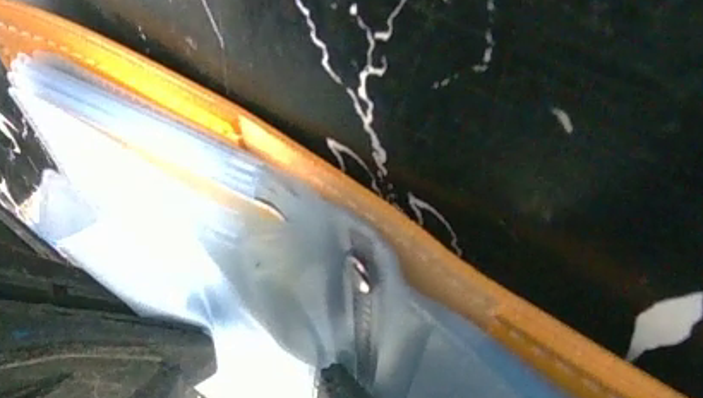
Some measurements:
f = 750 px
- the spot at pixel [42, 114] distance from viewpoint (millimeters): 124
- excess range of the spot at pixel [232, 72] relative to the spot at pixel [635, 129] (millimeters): 35
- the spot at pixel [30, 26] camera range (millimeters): 120
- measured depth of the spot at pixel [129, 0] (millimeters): 108
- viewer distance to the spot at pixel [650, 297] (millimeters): 79
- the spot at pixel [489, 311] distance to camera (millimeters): 92
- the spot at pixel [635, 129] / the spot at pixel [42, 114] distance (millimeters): 96
